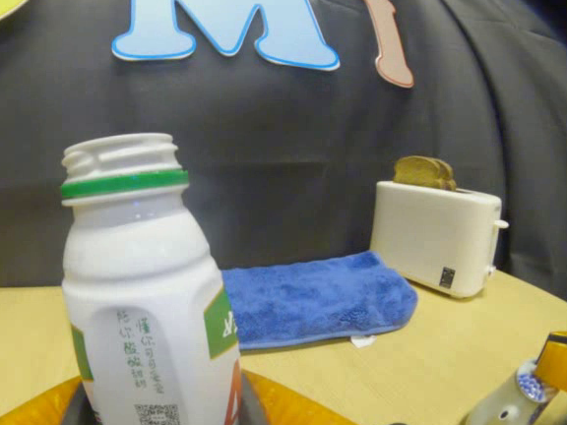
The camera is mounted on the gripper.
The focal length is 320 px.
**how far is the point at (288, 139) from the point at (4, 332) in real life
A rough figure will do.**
It comes to 50cm.

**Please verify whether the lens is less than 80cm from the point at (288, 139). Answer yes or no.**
yes

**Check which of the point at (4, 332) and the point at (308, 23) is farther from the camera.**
The farther one is the point at (308, 23).

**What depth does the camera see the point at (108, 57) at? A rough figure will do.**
34cm.

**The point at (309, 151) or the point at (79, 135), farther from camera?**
Looks like the point at (309, 151).

